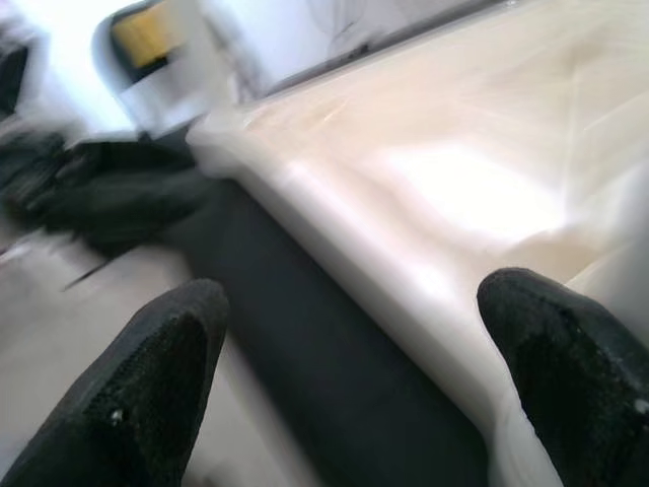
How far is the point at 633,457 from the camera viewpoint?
60 millimetres

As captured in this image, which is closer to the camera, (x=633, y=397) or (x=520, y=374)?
(x=633, y=397)

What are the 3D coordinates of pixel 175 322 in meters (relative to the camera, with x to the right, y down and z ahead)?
(-0.027, 0.015, 0.075)

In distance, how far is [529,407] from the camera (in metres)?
0.083

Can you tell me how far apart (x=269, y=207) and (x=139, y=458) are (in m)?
0.248

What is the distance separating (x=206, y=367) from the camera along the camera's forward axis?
0.087 metres

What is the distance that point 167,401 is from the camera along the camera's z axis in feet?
0.239

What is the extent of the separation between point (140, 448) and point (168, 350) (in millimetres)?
16

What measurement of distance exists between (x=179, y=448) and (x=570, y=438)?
0.229ft

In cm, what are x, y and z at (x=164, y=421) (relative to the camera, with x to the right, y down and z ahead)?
(-2.8, 3.2, 7.2)

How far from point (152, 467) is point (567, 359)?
2.84 inches

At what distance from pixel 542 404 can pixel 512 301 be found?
0.068 feet

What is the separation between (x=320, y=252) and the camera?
25.9cm

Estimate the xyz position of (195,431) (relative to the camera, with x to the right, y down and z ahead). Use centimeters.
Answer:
(-2.7, 4.0, 8.6)

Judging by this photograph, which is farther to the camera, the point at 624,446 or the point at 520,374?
the point at 520,374

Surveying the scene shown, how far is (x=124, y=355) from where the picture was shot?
0.219ft

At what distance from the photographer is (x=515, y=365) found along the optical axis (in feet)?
0.287

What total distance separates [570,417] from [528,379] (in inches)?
0.49

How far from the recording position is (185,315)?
78 mm

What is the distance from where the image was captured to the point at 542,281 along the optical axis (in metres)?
0.086
